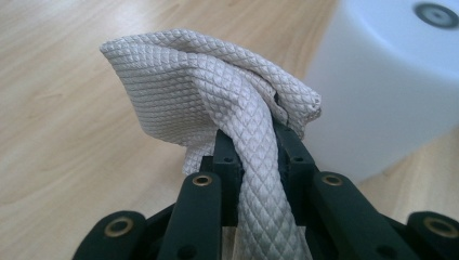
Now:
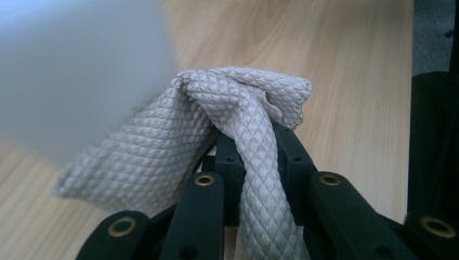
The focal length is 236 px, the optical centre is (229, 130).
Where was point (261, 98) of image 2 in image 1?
moved
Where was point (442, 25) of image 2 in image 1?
out of view
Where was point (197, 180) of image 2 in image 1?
on the gripper
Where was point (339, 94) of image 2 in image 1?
out of view
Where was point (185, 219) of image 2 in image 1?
on the gripper
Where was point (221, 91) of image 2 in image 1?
moved
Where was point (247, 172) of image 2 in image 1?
moved
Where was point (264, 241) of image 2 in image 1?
moved
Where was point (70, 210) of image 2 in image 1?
hidden
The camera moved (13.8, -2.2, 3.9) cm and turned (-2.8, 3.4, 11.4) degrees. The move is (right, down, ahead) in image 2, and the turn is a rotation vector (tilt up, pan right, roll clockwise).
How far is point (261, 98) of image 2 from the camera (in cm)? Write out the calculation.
Same point in image 1: it moved, so can't triangulate
Depth by eye ≈ 9.6 cm
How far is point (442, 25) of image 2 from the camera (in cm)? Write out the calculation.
Same point in image 1: out of view, so can't triangulate
Depth by eye ≈ 140.6 cm
